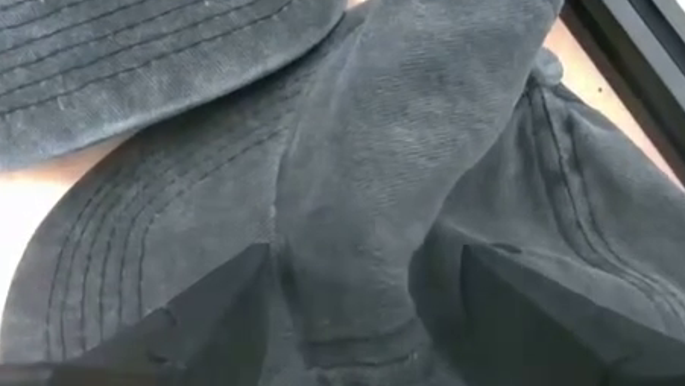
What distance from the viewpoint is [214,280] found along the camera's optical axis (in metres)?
0.08

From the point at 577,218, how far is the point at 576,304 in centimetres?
6.2

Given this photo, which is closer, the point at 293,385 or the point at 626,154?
the point at 293,385

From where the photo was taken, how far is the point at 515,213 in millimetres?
132

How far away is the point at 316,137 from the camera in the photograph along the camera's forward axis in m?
0.11

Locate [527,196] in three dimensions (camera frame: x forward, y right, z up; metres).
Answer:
(0.134, 0.050, -0.001)

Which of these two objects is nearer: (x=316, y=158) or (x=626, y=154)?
(x=316, y=158)

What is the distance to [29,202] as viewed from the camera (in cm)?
17.0

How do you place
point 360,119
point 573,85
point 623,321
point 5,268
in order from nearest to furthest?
point 623,321
point 360,119
point 5,268
point 573,85

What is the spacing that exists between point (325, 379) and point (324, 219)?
0.04 metres

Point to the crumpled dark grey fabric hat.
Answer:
(451,193)

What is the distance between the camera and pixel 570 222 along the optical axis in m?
0.13

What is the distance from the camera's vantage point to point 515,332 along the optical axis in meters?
0.08

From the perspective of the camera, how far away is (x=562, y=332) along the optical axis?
70 mm

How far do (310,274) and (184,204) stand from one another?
0.05m

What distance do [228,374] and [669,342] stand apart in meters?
0.06

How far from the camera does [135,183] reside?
0.14m

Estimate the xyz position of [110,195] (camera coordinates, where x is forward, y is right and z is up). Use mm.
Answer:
(144, -69, -1)
